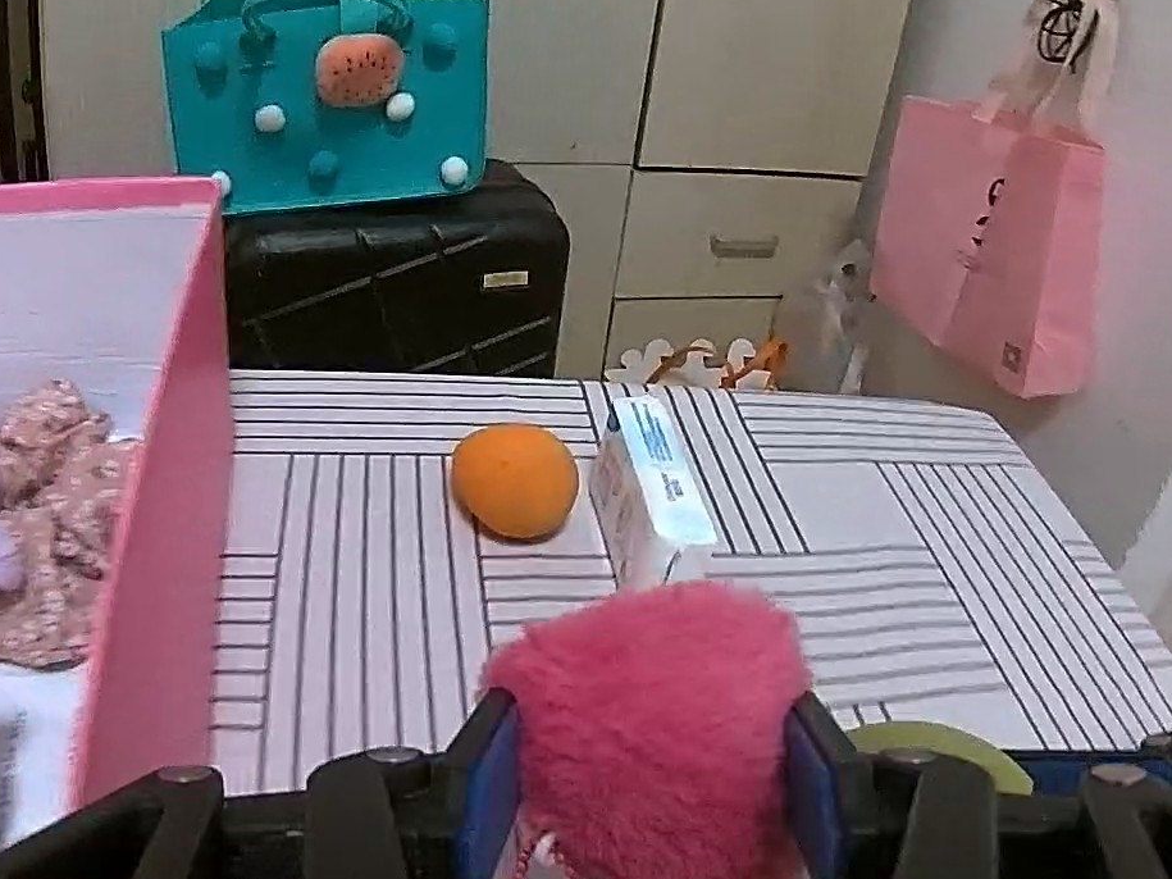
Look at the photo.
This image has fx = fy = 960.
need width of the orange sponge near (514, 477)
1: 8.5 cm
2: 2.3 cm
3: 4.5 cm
3
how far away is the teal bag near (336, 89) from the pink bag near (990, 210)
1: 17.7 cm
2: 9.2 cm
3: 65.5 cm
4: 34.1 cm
3
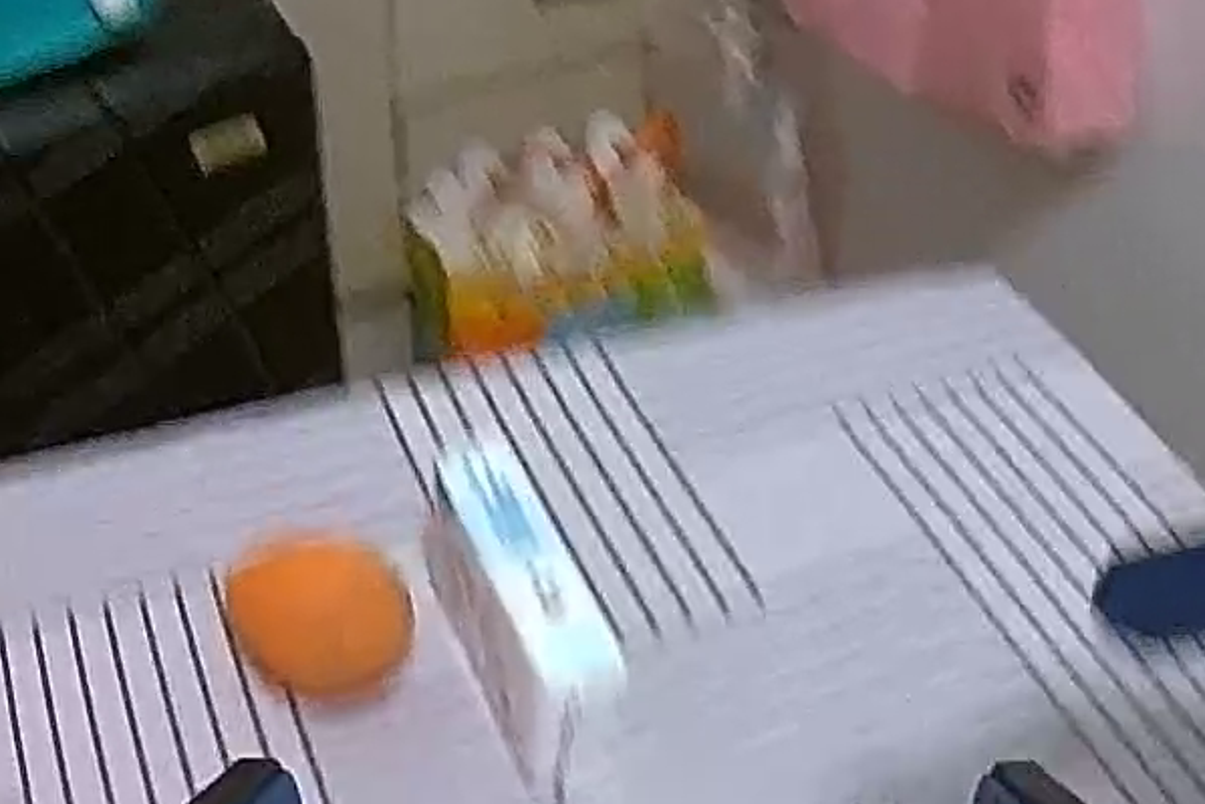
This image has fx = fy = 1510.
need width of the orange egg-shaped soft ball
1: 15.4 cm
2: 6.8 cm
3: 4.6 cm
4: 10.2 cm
3
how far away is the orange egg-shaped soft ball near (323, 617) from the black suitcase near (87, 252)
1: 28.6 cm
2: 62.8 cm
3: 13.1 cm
2
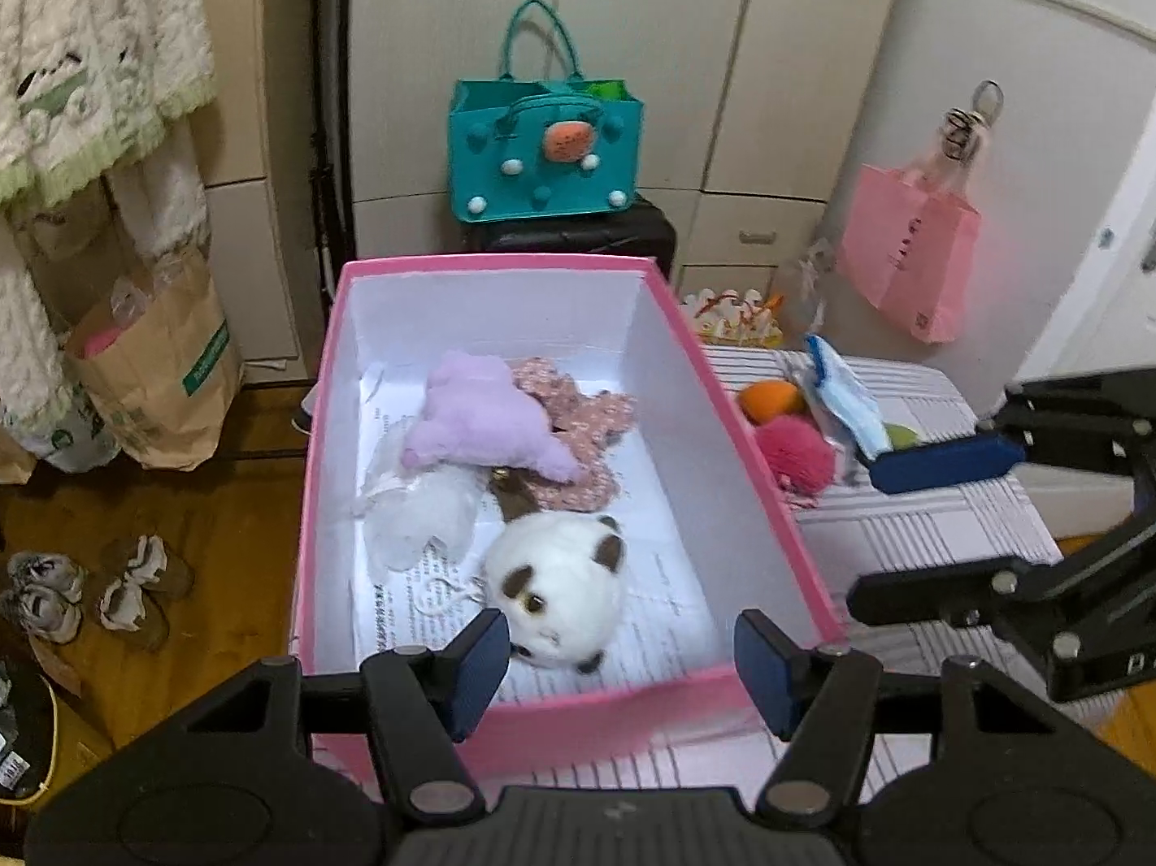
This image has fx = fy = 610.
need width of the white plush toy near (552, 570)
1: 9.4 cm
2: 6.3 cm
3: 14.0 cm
2
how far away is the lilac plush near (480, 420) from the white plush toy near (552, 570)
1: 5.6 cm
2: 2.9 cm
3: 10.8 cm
3
